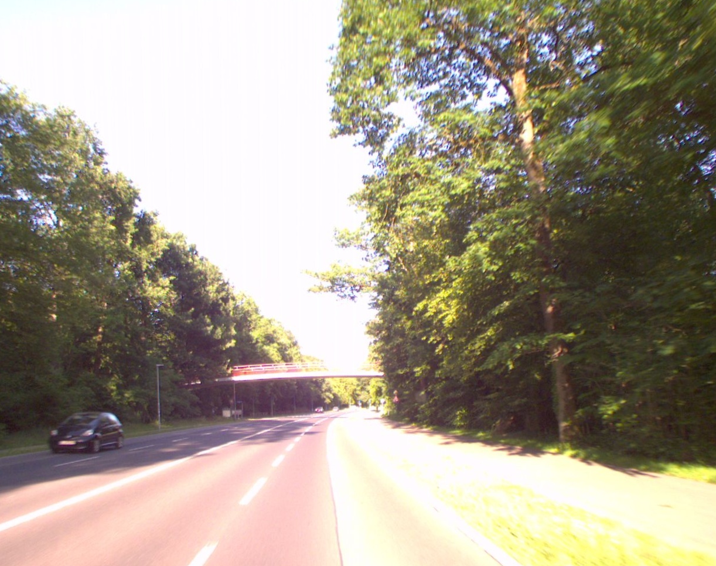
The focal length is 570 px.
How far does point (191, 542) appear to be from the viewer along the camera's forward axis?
230 inches

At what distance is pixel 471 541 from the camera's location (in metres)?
6.09

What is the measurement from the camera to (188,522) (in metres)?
6.79

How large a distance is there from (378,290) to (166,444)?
20.3 metres

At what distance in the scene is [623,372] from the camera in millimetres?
13830

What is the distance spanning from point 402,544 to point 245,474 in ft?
23.8

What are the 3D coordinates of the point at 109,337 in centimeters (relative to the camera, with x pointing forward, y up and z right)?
(4764, -455, -2161)

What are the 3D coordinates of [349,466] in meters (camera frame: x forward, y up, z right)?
(13.70, -4.52, -0.24)

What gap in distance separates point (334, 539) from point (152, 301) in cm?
4751

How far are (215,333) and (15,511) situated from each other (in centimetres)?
5987

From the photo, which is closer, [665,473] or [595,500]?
[595,500]

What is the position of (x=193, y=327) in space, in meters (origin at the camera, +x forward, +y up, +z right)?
(62.09, -4.83, -18.51)

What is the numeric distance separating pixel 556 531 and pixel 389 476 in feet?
19.5

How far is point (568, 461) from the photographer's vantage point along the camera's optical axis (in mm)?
14017

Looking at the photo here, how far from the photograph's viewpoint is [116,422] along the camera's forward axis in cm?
2027

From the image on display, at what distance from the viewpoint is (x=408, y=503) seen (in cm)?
835

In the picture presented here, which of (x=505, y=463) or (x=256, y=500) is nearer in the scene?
(x=256, y=500)

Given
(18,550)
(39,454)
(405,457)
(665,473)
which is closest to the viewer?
(18,550)

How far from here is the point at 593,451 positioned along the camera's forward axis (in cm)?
1491

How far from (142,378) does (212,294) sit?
16199mm

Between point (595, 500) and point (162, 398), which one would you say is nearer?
point (595, 500)

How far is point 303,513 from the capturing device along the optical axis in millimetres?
7418

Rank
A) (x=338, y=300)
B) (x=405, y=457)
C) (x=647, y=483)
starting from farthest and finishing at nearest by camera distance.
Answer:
(x=338, y=300) → (x=405, y=457) → (x=647, y=483)
